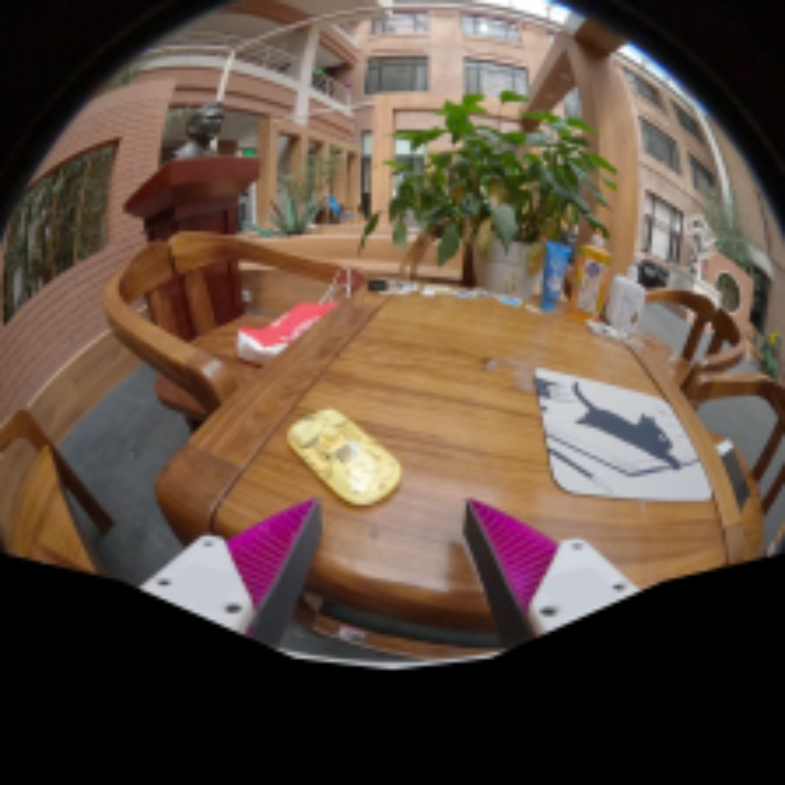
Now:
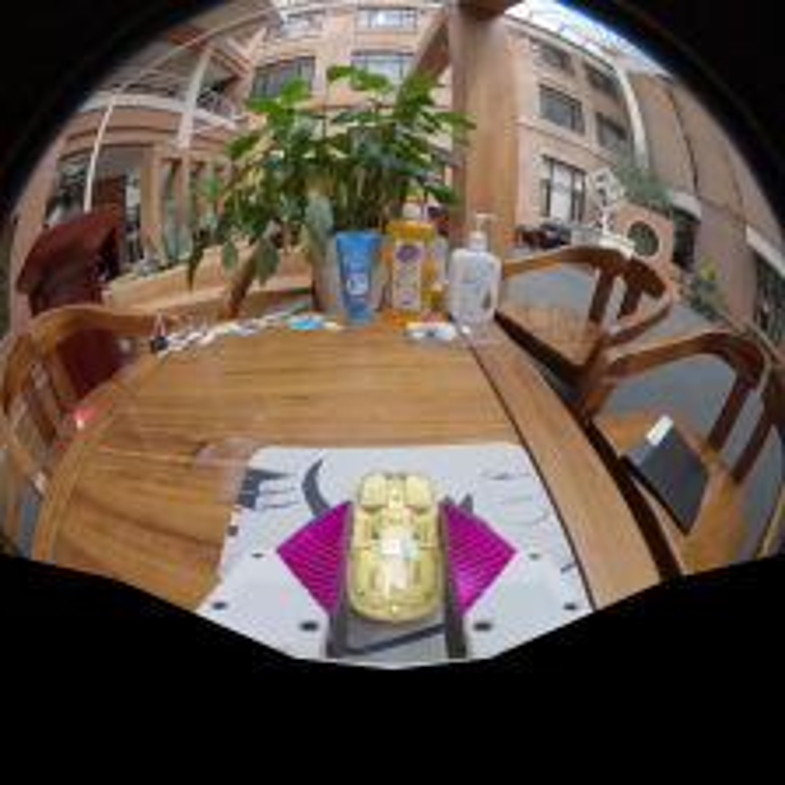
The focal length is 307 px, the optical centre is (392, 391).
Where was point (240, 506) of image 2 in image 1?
[541, 396]
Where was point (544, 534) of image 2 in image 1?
[685, 442]
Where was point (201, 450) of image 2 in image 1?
[487, 362]
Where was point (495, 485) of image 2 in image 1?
[661, 415]
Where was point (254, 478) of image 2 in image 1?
[542, 383]
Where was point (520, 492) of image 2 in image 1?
[672, 421]
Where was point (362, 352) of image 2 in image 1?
[565, 331]
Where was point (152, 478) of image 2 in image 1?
[448, 372]
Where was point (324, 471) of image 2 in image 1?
[581, 387]
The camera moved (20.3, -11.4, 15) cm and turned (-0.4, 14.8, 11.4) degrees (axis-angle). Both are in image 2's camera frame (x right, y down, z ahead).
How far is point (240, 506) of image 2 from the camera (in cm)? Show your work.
Match in image 1: (541, 396)
Lens distortion: too large to triangulate
Depth by eye ≈ 21.1 cm
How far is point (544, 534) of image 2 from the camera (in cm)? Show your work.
Match in image 1: (685, 442)
Lens distortion: too large to triangulate
Depth by eye ≈ 19.5 cm
